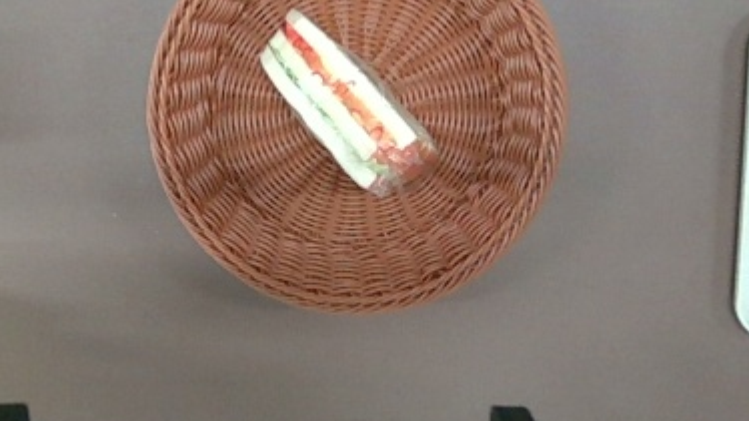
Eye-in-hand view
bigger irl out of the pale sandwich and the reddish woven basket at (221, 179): the reddish woven basket
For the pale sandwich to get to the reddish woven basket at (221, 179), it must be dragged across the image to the left.
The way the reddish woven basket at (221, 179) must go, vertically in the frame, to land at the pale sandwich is up.
